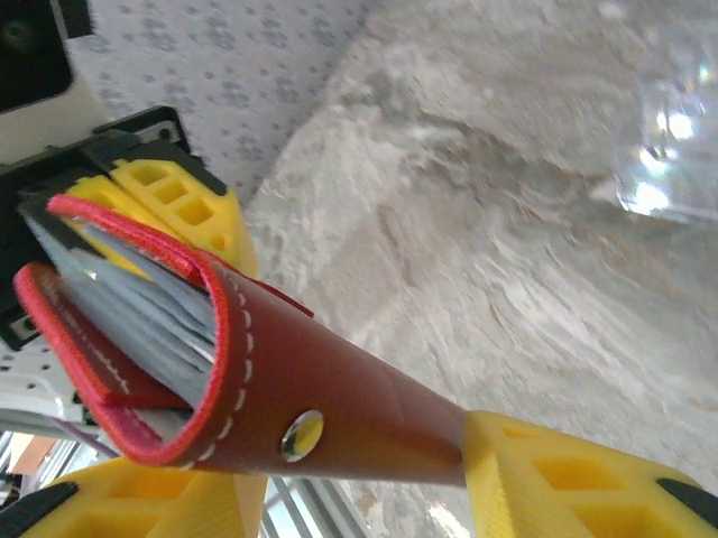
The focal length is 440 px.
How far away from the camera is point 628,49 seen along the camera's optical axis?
33.3 centimetres

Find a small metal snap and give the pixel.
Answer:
(301, 435)

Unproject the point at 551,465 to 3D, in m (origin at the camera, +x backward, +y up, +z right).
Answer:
(-0.071, -0.032, 0.031)

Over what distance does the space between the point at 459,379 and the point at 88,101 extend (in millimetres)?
272

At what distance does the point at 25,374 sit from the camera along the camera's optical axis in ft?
1.223

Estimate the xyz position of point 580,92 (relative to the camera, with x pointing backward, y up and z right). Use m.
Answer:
(-0.348, 0.142, 0.176)

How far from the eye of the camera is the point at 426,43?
1.786ft

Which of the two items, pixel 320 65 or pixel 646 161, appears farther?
pixel 320 65

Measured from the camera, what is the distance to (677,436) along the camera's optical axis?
0.713 feet

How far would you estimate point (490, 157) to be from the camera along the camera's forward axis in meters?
0.387

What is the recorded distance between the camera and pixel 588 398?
25.2 centimetres

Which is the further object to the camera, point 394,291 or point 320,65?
point 320,65

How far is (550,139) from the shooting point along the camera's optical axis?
350 mm

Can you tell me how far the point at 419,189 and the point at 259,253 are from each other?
0.907 feet

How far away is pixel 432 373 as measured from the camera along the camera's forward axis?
0.334 m

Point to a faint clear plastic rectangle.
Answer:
(679, 123)

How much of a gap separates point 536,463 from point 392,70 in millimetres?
587

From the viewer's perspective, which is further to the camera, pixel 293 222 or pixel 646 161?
pixel 293 222

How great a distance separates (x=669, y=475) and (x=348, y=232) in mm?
436
